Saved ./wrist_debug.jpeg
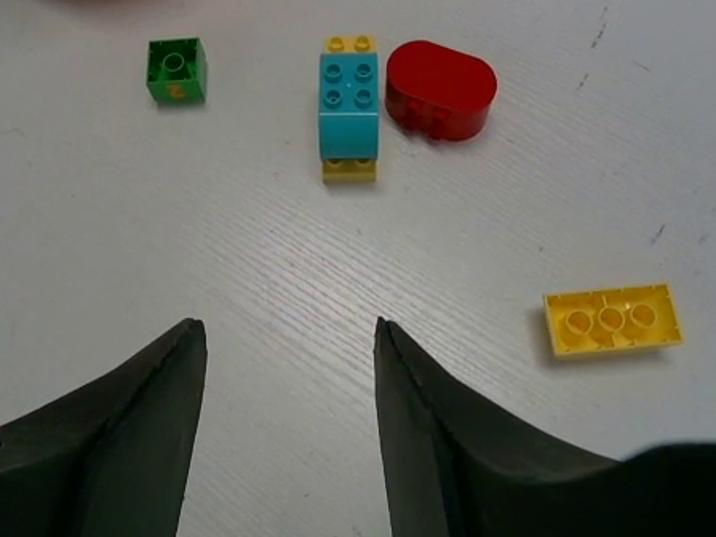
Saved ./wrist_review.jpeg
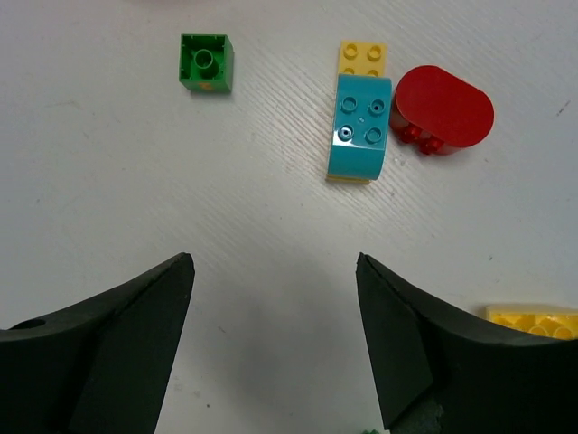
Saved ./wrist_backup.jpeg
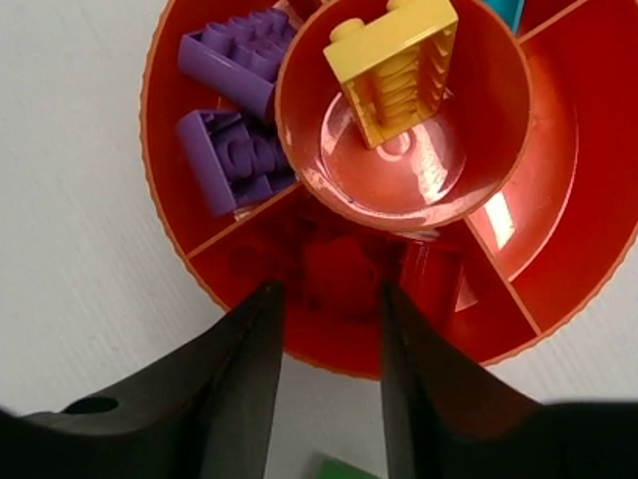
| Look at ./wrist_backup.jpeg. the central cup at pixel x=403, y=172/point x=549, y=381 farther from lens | point x=549, y=381 |
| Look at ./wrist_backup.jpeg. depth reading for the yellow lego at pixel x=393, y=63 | 14.7 cm |
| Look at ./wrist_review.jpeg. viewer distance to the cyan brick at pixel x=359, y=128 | 20.5 cm |
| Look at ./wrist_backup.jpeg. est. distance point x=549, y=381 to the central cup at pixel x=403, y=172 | 14.9 cm |
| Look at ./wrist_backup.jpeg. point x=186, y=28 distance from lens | 18.3 cm |
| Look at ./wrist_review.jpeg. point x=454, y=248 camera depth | 25.1 cm |
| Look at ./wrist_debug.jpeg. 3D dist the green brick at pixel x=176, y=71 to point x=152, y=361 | 29.9 cm |
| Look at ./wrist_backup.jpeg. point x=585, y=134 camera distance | 19.9 cm |
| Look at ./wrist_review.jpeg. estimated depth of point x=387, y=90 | 20.5 cm |
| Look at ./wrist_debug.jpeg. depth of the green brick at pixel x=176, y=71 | 36.9 cm |
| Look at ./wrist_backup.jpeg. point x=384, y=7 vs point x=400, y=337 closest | point x=400, y=337 |
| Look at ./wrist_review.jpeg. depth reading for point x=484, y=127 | 21.6 cm |
